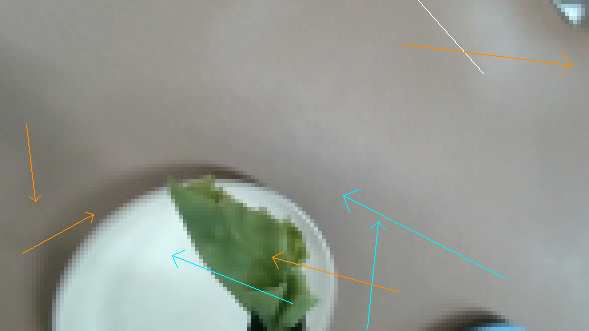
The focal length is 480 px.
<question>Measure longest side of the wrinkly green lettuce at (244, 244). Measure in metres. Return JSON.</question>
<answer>{"estimate_m": 0.055}</answer>
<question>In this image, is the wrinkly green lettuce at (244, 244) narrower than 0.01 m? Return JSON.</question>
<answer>{"estimate": false}</answer>
